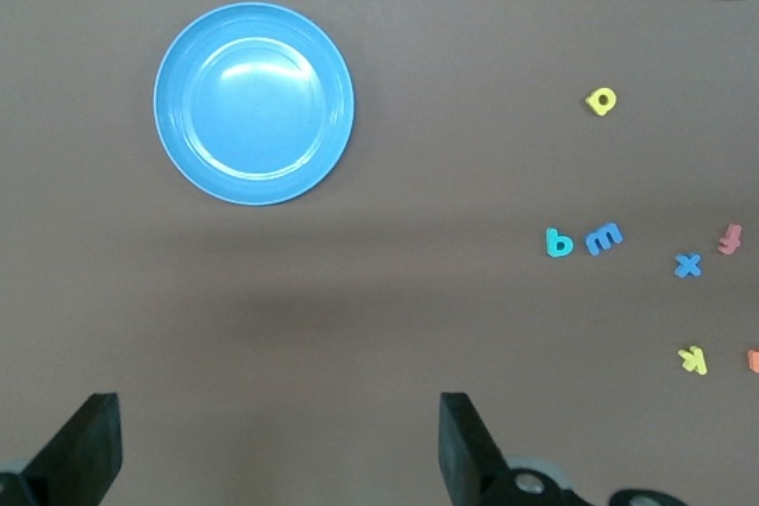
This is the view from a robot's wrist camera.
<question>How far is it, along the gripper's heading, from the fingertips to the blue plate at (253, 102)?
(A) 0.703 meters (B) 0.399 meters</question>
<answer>B</answer>
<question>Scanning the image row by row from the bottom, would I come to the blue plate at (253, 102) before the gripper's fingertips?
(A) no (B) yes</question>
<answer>A</answer>
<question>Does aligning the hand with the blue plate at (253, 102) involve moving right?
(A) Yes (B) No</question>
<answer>B</answer>
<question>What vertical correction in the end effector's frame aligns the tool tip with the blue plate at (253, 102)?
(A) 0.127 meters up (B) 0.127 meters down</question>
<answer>A</answer>
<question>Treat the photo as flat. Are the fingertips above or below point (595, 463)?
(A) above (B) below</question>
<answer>A</answer>
